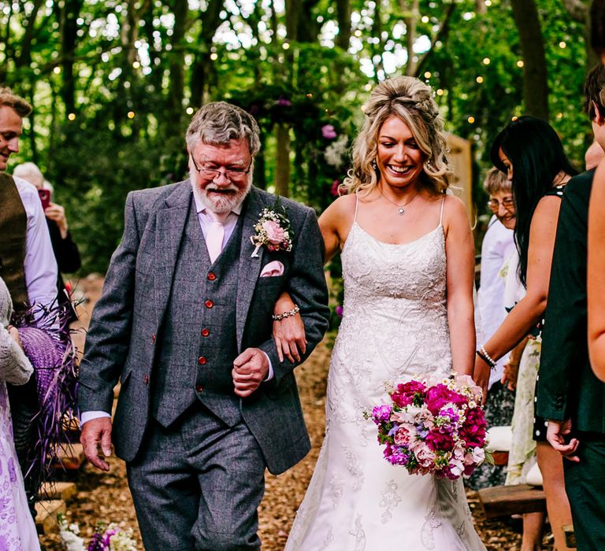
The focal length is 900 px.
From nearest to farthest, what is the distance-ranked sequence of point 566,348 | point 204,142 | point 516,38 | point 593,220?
point 593,220 → point 566,348 → point 204,142 → point 516,38

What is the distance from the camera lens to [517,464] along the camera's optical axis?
5.80 metres

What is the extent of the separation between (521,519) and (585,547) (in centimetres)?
318

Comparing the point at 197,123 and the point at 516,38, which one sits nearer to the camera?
the point at 197,123

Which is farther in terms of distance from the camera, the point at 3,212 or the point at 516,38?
the point at 516,38

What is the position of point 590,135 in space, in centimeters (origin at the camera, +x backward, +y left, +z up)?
(-901, -289, 140)

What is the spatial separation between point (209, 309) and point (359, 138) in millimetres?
1232

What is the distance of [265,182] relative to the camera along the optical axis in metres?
9.69

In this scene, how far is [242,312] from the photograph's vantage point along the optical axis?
3756 millimetres

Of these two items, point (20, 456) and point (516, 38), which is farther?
point (516, 38)

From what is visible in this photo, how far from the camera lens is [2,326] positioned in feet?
11.4

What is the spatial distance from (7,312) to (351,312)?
1628mm

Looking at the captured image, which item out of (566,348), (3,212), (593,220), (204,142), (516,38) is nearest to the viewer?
(593,220)

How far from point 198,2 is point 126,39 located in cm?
383

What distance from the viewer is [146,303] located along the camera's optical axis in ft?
12.4

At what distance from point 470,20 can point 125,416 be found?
49.6 ft

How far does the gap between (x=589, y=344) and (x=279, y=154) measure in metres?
8.48

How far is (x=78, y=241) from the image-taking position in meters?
17.3

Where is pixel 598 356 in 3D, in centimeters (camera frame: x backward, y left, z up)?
(-251, -83, -23)

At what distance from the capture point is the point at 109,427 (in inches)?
151

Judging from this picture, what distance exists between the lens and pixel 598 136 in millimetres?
3049

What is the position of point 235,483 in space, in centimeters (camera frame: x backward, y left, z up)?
(-369, 28, -86)

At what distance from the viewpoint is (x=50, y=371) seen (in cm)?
385
